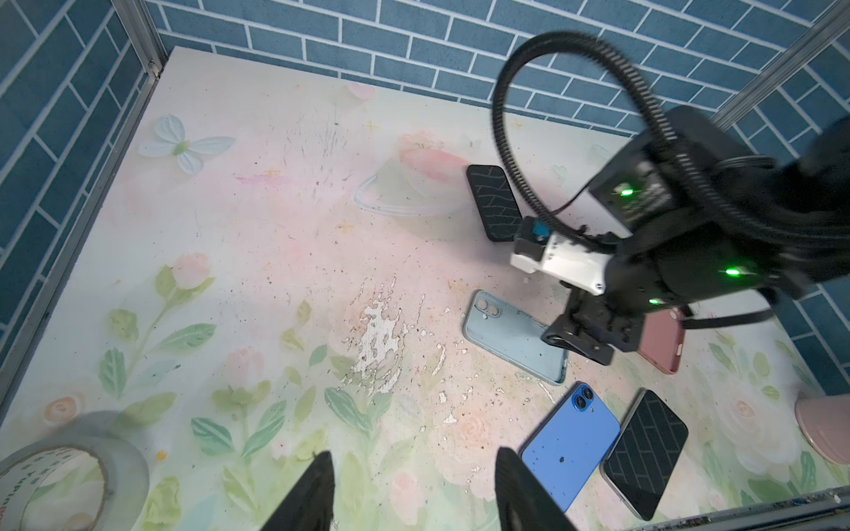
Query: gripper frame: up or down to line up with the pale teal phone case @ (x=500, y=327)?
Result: down
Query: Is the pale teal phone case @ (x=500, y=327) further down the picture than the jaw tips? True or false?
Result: false
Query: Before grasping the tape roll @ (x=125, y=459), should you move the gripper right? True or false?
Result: false
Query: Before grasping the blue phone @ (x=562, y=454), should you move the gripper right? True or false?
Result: true
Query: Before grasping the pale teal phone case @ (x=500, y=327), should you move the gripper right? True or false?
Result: true
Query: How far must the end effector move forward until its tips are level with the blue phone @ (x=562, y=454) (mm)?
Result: about 172 millimetres
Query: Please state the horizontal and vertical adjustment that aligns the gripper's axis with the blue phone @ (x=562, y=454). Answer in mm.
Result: right by 182 millimetres, then down by 236 millimetres
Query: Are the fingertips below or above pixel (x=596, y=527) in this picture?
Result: above
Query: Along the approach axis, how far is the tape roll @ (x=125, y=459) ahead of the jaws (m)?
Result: about 0.106 metres
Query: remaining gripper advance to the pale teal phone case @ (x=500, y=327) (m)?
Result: about 0.287 metres
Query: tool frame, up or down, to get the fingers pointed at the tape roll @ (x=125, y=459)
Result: down
